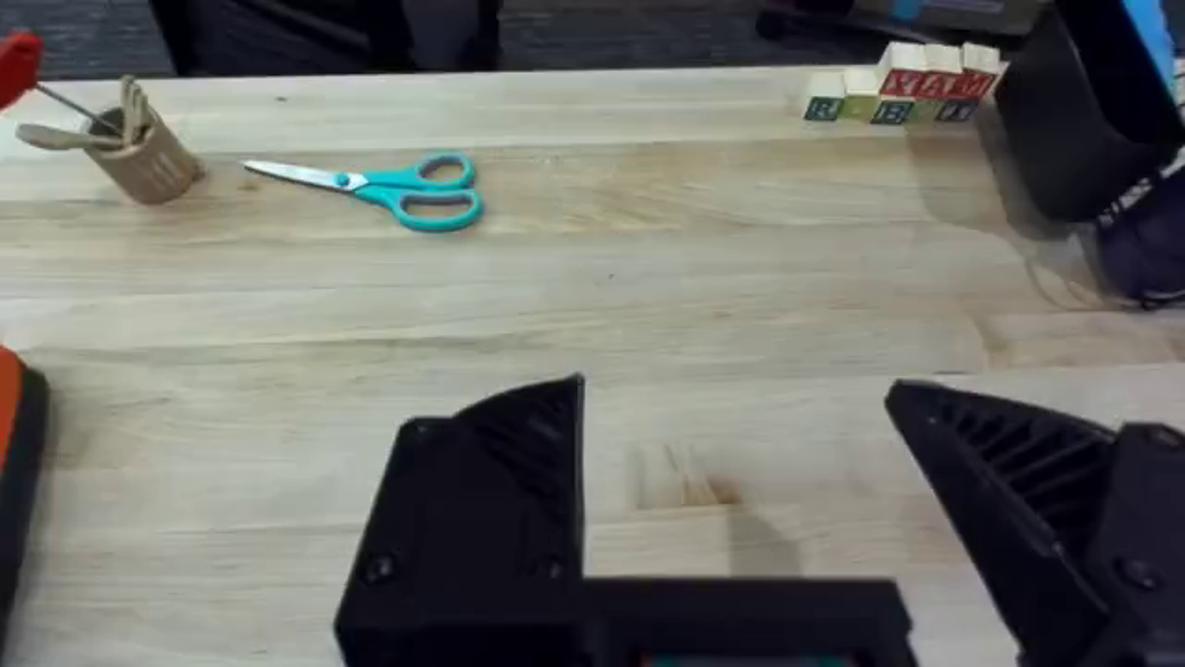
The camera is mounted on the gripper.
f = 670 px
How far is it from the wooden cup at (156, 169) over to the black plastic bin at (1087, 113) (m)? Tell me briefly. That's roughly 0.698 metres.
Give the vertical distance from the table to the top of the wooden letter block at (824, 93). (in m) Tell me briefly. Its top is 0.029 metres up.
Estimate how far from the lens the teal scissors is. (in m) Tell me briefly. Somewhere near 0.560 metres.
